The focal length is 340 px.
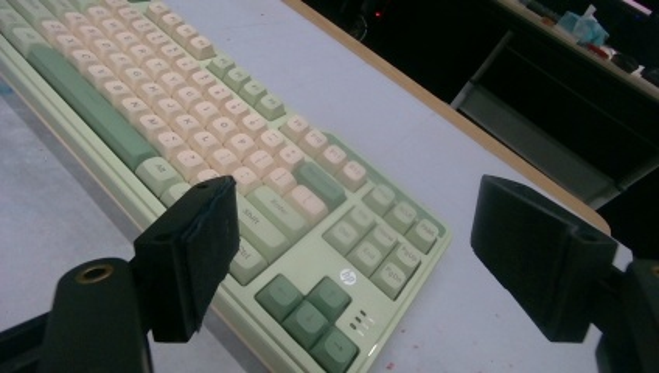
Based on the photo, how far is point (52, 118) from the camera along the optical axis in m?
0.205

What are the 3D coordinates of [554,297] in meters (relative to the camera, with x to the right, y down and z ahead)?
(0.048, 0.024, 0.072)

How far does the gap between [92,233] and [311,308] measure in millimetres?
126

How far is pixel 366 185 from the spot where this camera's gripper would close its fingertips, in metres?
0.139

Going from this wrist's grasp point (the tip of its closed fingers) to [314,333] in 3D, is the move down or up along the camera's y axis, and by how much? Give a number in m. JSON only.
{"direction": "down", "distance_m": 0.065}

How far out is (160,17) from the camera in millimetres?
289

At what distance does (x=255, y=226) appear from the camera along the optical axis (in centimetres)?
19.0

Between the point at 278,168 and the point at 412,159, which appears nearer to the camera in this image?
the point at 278,168

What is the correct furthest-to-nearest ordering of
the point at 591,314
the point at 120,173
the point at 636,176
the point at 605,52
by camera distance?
the point at 636,176 → the point at 605,52 → the point at 120,173 → the point at 591,314

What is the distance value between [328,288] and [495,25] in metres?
1.614

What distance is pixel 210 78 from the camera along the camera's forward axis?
258mm

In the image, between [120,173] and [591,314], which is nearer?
[591,314]

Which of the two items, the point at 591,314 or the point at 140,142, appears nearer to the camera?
the point at 591,314

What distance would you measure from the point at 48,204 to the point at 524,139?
5.661 feet

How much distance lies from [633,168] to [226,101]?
1.678m

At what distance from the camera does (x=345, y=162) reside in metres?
0.250

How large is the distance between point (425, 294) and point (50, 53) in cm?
30.4

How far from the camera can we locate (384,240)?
0.701 feet

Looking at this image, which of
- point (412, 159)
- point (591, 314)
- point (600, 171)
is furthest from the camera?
point (600, 171)

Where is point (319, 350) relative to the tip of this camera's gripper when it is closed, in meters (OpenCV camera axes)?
(-0.013, 0.072, 0.050)

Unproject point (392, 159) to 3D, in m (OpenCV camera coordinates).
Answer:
(0.064, -0.027, 0.341)

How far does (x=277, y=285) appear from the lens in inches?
6.84

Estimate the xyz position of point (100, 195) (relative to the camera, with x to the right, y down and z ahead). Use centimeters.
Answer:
(-13.6, 0.5, 20.0)

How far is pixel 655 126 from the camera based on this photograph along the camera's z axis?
1.240 meters

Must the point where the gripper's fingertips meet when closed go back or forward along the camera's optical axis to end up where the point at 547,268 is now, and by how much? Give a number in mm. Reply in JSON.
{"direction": "back", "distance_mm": 39}

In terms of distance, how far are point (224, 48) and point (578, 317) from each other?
14.92 inches

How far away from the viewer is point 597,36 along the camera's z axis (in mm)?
1056
